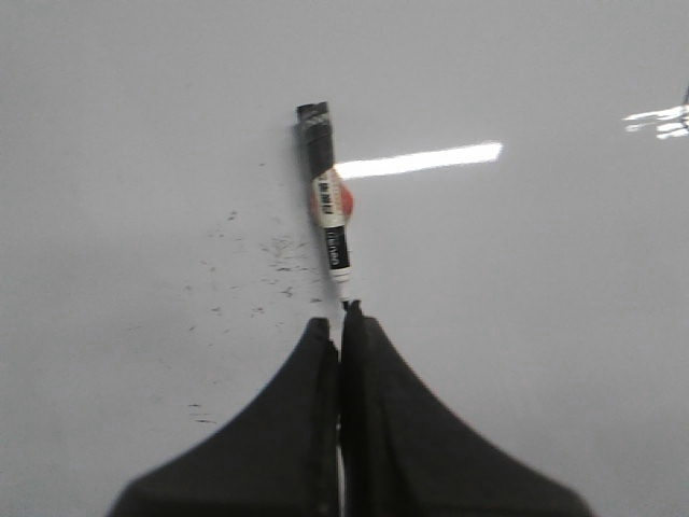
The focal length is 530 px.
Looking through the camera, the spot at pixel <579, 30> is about 0.37 m away.
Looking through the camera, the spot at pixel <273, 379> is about 0.09 m away.
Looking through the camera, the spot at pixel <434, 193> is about 0.37 m away.
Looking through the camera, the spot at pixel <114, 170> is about 0.35 m away.
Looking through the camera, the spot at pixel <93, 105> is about 0.35 m away.
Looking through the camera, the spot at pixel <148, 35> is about 0.35 m away.
